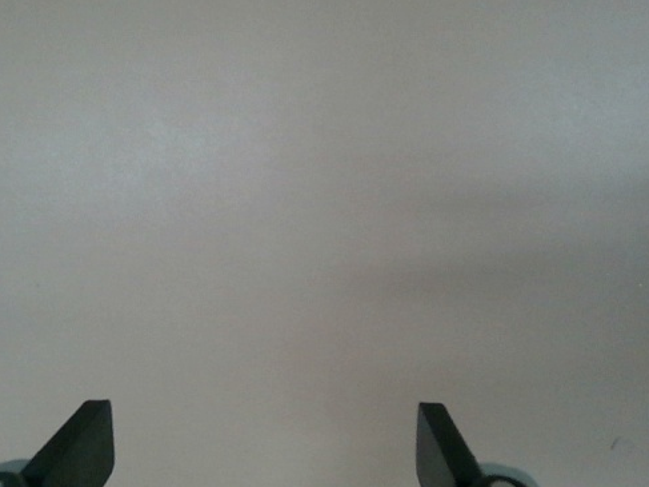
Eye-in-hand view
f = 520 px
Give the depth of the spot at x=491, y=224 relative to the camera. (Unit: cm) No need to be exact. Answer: ~62cm.
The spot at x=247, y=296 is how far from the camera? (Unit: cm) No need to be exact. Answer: ~63cm.
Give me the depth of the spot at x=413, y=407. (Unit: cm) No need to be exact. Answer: ~65cm.
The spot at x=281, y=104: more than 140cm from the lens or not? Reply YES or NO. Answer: NO.
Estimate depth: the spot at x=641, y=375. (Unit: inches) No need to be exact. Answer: ~26in.
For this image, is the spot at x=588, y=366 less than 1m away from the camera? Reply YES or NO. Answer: YES.
